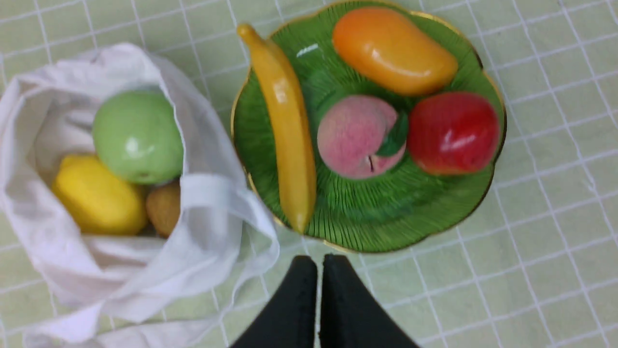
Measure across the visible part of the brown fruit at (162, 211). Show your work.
True size ~ 4.2 cm
Edges: (162, 185), (162, 236)
Size in the image = 236 - 185 = 51 px
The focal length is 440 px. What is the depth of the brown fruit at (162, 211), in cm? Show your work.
Distance = focal length * true size / size in the image = 440 * 4.2 / 51 = 36.2 cm
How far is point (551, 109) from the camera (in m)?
0.44
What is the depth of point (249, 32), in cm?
35.8
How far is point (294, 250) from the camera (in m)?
0.41
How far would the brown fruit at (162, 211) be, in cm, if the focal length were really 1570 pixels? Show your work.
Distance = focal length * true size / size in the image = 1570 * 4.2 / 51 = 129.3 cm
